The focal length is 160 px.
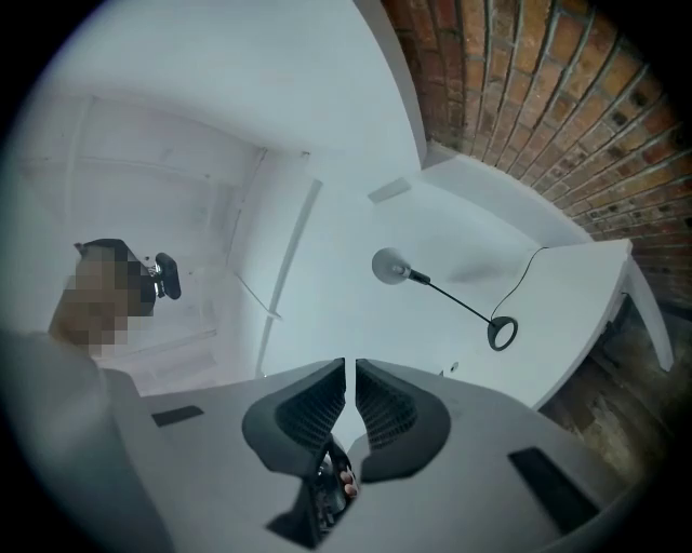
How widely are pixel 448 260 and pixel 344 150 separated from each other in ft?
2.654

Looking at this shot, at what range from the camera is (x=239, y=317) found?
1.641 meters

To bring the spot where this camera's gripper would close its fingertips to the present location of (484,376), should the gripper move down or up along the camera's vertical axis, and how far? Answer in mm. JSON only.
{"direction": "down", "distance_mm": 404}

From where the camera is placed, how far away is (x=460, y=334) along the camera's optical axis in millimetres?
730

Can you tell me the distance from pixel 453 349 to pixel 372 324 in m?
0.477

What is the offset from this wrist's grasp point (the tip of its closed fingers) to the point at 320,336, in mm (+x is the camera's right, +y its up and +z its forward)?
(-231, -393, 1048)

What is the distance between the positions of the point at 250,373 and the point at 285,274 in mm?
1551

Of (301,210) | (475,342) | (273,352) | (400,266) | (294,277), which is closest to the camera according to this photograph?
(400,266)

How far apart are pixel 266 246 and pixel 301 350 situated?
3.048ft

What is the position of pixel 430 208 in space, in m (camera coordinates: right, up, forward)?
(0.399, 0.345, 0.752)

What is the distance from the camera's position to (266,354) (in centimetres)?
155.2

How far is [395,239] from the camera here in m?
0.854

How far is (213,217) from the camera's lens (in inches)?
51.10

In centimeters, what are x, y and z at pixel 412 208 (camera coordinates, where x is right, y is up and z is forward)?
(31.5, 35.6, 79.5)

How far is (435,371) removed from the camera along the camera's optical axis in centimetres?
79.5

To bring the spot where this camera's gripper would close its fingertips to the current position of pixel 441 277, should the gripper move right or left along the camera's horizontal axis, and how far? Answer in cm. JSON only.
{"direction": "right", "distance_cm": 45.3}

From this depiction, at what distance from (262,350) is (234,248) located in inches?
45.35

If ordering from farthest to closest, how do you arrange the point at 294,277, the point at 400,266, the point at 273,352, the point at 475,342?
the point at 273,352
the point at 294,277
the point at 475,342
the point at 400,266

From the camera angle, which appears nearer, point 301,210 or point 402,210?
point 402,210

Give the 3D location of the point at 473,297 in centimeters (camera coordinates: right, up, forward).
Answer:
(59.1, -10.4, 69.2)

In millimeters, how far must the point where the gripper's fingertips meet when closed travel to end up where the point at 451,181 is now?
778

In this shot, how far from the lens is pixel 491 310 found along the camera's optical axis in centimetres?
64.9

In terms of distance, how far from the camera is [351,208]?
0.960 meters

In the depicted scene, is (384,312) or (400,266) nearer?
(400,266)

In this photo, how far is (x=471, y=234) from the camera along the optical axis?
0.669m

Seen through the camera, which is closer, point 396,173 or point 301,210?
point 396,173

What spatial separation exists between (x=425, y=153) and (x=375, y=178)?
0.851ft
